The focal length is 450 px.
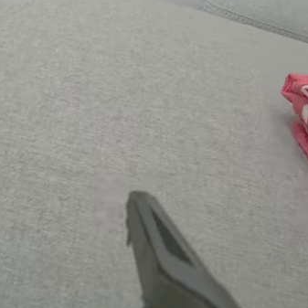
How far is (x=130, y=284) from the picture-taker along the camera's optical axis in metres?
0.182

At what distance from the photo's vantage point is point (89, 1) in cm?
37.6

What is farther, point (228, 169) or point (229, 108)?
point (229, 108)

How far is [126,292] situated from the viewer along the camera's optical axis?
0.179m

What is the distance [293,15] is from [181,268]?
668 mm

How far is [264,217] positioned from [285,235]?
1.2 cm

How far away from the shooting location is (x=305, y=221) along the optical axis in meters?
0.248

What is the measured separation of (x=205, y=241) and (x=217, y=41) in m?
0.222

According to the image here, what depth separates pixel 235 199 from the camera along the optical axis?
239 millimetres

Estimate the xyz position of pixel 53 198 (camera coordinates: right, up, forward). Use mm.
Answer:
(-44, -20, 196)

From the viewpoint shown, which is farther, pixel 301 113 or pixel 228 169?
pixel 301 113

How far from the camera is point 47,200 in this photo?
0.635 ft

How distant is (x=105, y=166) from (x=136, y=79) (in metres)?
0.089

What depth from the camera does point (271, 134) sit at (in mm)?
297

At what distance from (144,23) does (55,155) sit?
191 millimetres

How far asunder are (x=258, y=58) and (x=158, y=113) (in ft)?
0.488

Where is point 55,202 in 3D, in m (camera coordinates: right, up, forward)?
(-0.043, -0.021, 0.195)

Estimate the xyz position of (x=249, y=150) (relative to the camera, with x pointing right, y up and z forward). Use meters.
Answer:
(0.051, 0.002, 0.275)

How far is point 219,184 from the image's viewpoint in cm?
24.3

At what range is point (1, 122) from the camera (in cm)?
21.7

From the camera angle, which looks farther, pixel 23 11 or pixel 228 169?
pixel 23 11
